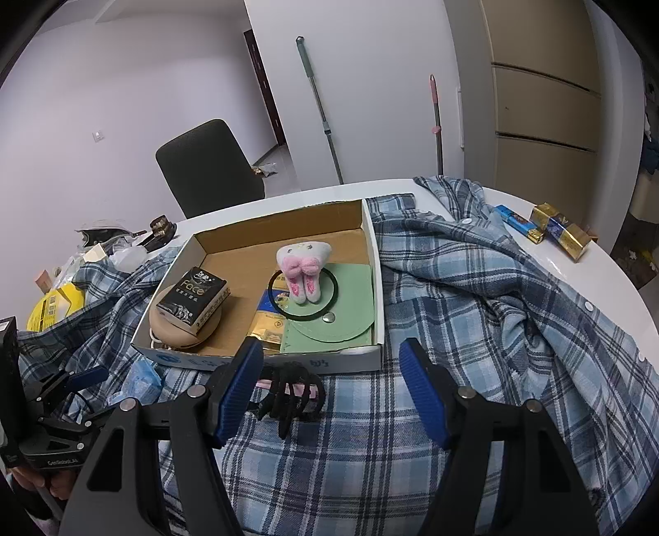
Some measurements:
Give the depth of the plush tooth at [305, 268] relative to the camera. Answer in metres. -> Somewhere near 0.194 metres.
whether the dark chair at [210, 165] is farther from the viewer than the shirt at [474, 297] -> Yes
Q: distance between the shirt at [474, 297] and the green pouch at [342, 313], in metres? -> Somewhere around 0.114 metres.
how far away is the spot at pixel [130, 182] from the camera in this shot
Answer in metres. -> Estimated at 1.399 metres.
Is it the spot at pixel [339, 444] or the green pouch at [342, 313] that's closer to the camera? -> The spot at pixel [339, 444] sits closer.
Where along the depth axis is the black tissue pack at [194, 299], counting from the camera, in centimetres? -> That's 21.6 centimetres.
